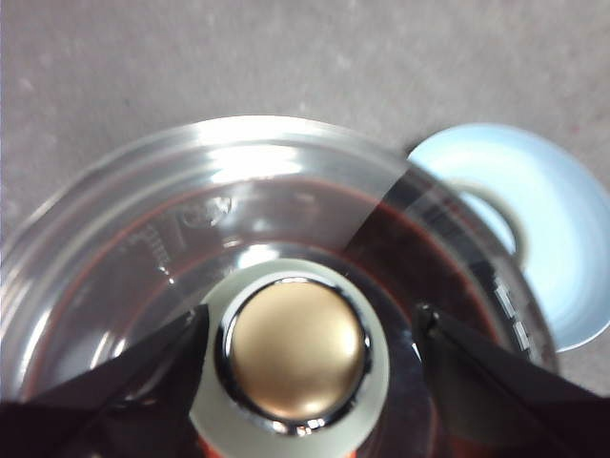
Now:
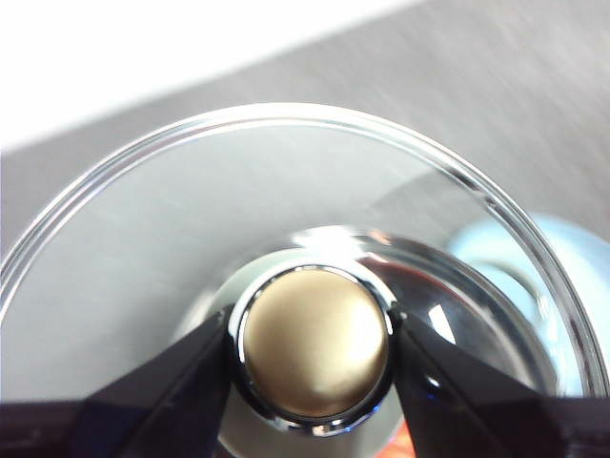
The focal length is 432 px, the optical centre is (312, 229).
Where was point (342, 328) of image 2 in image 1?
moved
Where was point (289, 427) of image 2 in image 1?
moved
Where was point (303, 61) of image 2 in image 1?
out of view
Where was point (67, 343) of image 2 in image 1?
out of view
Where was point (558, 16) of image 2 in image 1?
out of view
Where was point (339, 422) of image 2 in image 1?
moved
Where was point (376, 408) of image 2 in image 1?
moved
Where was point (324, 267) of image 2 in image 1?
moved
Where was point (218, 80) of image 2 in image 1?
out of view
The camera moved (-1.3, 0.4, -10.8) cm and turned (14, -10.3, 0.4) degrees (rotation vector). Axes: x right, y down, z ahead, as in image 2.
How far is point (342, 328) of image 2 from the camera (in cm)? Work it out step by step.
In image 1: it moved, so can't triangulate
Depth ≈ 10.4 cm
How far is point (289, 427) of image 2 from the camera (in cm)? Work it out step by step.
In image 1: it moved, so can't triangulate
Depth ≈ 9.9 cm
